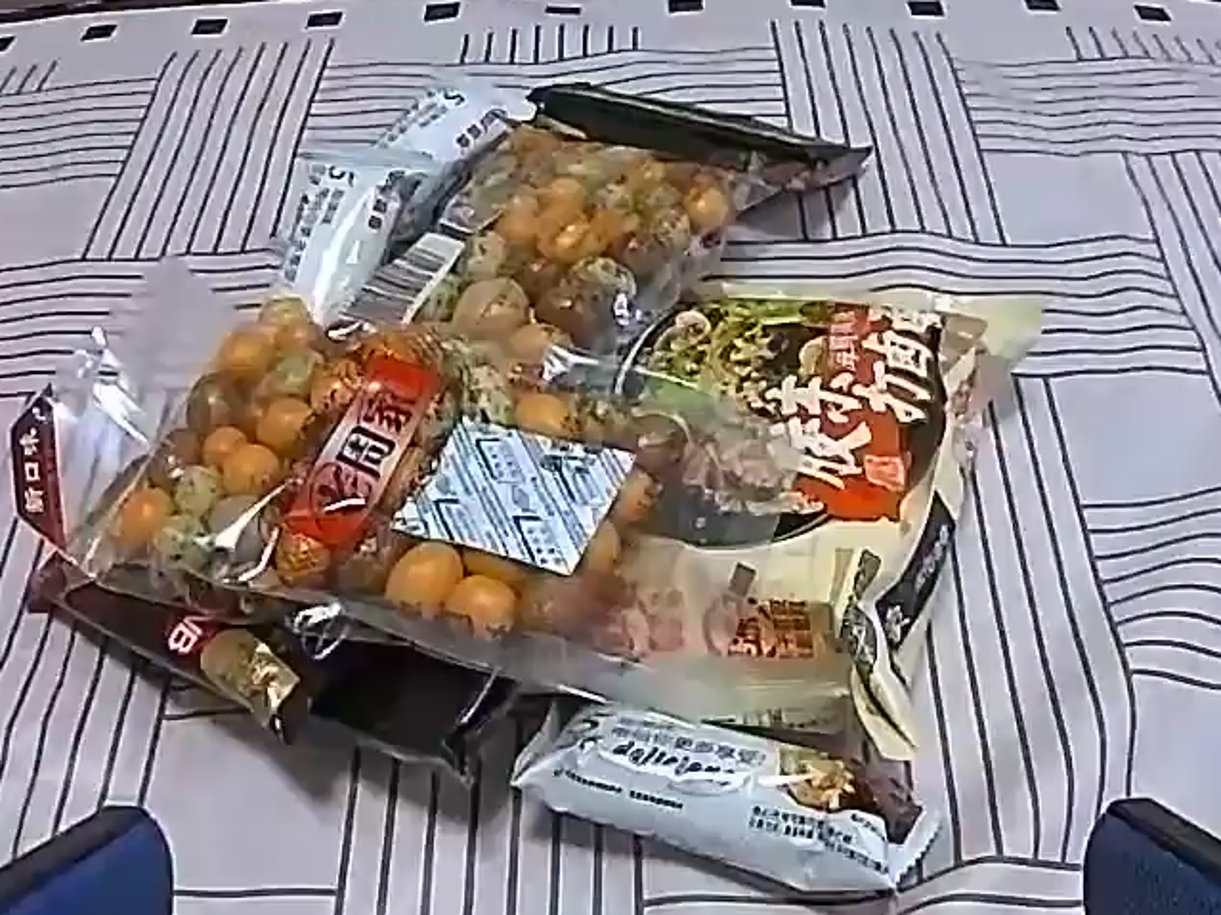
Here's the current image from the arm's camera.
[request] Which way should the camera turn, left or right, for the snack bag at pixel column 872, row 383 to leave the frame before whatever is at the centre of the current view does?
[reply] Left
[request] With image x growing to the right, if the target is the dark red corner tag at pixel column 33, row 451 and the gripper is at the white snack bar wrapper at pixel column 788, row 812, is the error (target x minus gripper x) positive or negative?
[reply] Negative
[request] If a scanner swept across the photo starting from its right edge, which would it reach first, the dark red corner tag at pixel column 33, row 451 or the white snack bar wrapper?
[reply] The white snack bar wrapper
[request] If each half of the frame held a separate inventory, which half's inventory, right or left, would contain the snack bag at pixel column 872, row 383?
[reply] Right
